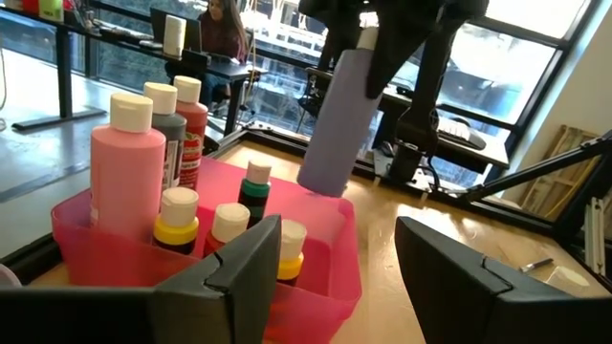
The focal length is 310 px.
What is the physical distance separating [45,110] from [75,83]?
95.8 cm

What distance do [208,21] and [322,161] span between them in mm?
2584

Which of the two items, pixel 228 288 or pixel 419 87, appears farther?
pixel 419 87

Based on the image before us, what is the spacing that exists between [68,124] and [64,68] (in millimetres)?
422

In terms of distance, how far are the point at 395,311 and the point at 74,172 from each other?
85.26 inches

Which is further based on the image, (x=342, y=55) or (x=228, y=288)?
(x=342, y=55)

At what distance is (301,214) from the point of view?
1.333 feet

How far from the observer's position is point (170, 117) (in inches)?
11.02

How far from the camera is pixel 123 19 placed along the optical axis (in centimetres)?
321.4

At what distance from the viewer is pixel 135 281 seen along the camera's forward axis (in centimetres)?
24.9

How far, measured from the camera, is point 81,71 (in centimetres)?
342.5

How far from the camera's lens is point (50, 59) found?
10.966ft

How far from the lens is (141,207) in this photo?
0.789ft

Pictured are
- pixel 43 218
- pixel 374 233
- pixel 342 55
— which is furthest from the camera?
pixel 43 218

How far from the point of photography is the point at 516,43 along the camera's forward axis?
3.062m

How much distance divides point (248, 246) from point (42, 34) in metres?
4.519

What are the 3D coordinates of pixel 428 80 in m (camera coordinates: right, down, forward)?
(0.215, -0.169, 0.552)

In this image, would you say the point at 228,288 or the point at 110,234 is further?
the point at 110,234

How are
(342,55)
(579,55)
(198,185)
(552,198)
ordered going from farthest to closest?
(552,198), (579,55), (198,185), (342,55)

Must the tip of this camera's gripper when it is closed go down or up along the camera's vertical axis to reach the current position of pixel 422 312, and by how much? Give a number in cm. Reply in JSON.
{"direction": "down", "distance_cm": 1.9}

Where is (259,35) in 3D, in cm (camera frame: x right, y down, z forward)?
(-51.6, -146.0, 322.9)

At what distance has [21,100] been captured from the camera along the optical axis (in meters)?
2.490

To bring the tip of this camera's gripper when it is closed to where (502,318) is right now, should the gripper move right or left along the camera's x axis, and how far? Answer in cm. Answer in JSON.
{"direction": "right", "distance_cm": 2.5}

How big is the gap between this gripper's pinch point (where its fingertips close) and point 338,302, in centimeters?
14.7

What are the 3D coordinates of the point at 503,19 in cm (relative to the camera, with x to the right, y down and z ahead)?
(190.9, -152.7, 300.3)

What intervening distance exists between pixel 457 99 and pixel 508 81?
20.08 inches

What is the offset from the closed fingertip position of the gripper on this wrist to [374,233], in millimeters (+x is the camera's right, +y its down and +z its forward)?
(91, 71, 368)
